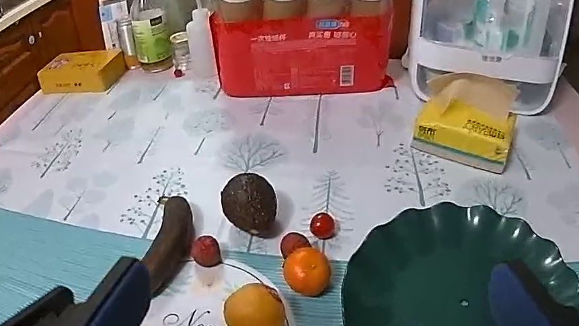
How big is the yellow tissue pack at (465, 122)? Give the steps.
True span ≈ 11.8 cm
Opposite edges: (455, 160), (479, 76)
Apparent span = sqrt((479 - 455)^2 + (160 - 76)^2) = 87 px
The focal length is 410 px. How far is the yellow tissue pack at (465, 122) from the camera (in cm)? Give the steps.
Distance = focal length * true span / apparent span = 410 * 11.8 / 87 = 55.6 cm
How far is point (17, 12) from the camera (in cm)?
132.8
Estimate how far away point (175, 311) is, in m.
0.36
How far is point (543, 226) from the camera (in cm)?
43.8
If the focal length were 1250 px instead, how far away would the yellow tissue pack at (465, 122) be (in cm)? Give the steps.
Distance = focal length * true span / apparent span = 1250 * 11.8 / 87 = 169.5 cm
